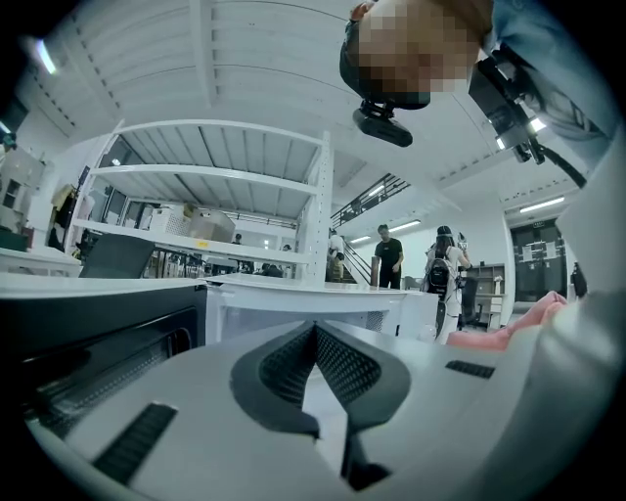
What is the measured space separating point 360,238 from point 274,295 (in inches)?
220.07

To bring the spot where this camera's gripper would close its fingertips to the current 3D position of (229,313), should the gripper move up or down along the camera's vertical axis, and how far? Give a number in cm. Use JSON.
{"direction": "down", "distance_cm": 11.6}

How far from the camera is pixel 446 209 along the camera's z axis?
3106 mm

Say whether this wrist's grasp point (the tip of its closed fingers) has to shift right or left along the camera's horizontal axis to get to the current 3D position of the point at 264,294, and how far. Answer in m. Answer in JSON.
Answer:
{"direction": "left", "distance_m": 0.071}

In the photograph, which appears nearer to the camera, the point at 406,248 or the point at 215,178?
the point at 215,178

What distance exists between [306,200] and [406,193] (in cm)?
296.7

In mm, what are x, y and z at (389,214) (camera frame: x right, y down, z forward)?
(2188, -1063, 3908)

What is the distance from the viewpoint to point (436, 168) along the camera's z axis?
197.6 centimetres

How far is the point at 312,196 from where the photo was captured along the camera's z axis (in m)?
0.923

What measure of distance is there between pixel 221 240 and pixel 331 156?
4.595 ft

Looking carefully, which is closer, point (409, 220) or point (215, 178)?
point (215, 178)

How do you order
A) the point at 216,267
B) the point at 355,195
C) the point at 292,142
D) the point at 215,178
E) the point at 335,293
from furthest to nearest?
1. the point at 355,195
2. the point at 216,267
3. the point at 292,142
4. the point at 215,178
5. the point at 335,293

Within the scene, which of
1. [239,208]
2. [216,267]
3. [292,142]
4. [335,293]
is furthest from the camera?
[216,267]

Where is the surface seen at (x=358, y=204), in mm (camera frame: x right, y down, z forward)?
(1674, -1746, 5246)

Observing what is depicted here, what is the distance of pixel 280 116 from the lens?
1.453 m

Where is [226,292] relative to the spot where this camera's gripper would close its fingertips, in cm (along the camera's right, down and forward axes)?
(-11.8, -0.2, 5.9)

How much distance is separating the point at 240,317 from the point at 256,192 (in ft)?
2.791

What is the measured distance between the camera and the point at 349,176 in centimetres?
411.6

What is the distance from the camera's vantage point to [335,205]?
6057mm

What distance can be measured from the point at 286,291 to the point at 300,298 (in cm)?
2.3

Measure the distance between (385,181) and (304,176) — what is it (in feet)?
11.100

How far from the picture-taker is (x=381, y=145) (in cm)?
182.6

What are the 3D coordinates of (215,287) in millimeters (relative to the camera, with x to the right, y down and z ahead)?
(-124, 45, 165)

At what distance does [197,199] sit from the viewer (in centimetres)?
103.7

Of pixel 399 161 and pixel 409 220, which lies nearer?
pixel 399 161

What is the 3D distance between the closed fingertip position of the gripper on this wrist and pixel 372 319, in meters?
0.230

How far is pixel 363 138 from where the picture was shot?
5.698 feet
